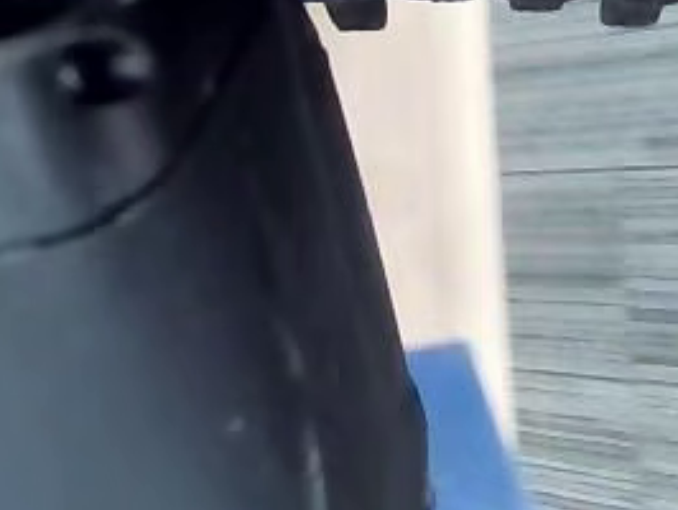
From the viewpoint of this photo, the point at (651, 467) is 66 cm away.
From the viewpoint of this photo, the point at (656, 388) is 65 cm away.
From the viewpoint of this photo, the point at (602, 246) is 67 cm away.
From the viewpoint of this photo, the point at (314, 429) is 7 cm away.
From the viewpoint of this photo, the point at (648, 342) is 65 cm away.
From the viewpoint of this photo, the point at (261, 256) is 6 cm away.
